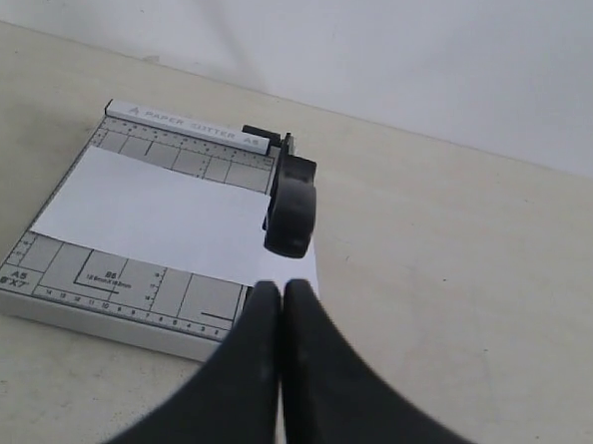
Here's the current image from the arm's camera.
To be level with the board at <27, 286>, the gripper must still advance 8 inches.
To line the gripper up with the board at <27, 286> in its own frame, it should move 7 inches to the left and 5 inches down.
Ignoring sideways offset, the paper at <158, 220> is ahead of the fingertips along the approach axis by 11 inches.
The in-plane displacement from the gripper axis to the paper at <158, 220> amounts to 4 inches to the left and 4 inches down.
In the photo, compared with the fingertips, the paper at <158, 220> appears higher.
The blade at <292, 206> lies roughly 3 inches from the fingertips.
